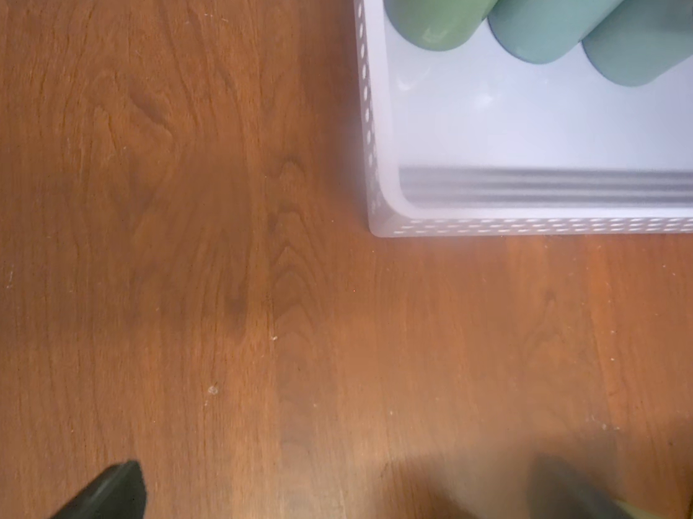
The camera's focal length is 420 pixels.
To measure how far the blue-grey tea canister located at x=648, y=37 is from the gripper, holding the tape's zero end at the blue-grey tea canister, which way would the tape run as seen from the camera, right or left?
left

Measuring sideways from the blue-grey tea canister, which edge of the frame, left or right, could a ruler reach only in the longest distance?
left

